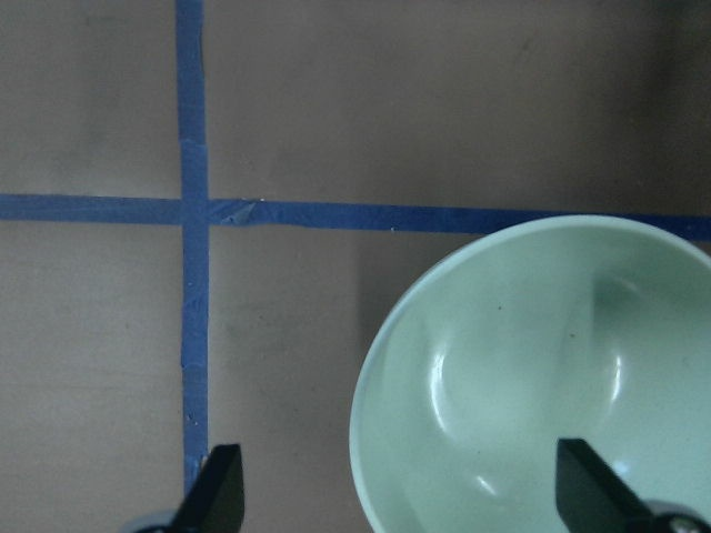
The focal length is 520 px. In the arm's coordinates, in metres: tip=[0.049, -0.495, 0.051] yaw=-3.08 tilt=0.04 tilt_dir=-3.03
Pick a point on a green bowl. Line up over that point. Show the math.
Green bowl: at (563, 327)
Where the gripper would land: (389, 426)
Gap right in the image ~ 0.071 m
Gap up in the image ~ 0.028 m
Image right, in the arm's axes = (cos(yaw), sin(yaw)) = (cos(-3.08), sin(-3.08)) = (-0.998, -0.062)
Image up, in the arm's axes = (-sin(yaw), cos(yaw)) = (0.062, -0.998)
Move = gap right * image right + gap up * image up = 0.071 * (-0.998, -0.062) + 0.028 * (0.062, -0.998) = (-0.069, -0.032) m
Goal = tip + move = (0.049, -0.495) + (-0.069, -0.032) = (-0.020, -0.527) m
Distance to move = sqrt((-0.069)**2 + (-0.032)**2) = 0.076 m
Lined up to begin with (within 0.02 m)? 0.076 >= 0.02, so no
